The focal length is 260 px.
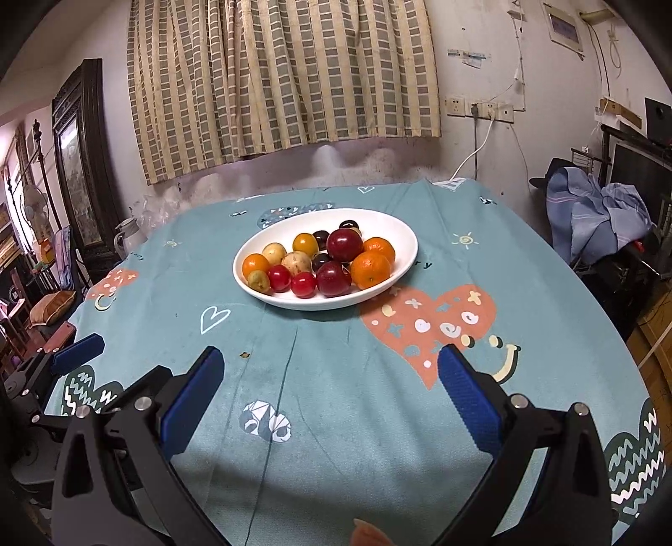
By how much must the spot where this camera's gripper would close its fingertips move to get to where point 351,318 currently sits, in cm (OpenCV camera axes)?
(2.0, 1.1, 14.8)

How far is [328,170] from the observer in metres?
1.09

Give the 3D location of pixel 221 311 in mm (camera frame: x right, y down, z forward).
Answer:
(-146, 48, 314)

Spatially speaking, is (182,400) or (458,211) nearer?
(182,400)

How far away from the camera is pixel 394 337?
0.24m

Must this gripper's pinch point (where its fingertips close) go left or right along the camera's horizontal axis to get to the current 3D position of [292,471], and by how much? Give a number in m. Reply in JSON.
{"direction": "left", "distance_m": 0.031}

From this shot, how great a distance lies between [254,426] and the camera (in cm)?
18.0

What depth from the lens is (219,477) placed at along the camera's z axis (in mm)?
140

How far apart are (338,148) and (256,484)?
113.3 cm

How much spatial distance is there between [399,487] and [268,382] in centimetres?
14.6

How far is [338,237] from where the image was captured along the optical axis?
29.5cm

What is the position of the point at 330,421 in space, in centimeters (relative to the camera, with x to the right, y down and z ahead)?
(-0.1, 11.6, 17.9)

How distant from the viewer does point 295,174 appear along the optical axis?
110.9 centimetres

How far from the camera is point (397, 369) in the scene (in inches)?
8.34

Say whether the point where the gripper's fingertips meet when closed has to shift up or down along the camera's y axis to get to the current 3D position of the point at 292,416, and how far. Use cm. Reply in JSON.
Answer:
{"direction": "down", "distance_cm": 7.9}

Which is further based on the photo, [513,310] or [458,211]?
[458,211]

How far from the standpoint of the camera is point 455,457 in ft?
0.44

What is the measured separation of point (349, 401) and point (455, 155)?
1.12m

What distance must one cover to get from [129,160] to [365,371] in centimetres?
170.8

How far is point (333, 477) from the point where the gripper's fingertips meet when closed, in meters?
0.11

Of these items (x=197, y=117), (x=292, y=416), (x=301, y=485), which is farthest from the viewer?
(x=197, y=117)

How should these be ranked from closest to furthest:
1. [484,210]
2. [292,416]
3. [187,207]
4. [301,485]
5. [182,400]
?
1. [182,400]
2. [301,485]
3. [292,416]
4. [484,210]
5. [187,207]

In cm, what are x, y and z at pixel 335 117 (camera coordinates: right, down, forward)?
(1.3, -60.4, 86.7)

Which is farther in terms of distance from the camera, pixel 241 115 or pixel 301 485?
pixel 241 115

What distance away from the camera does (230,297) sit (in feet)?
1.10

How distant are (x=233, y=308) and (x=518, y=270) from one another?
38.2cm

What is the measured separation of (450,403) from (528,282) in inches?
7.89
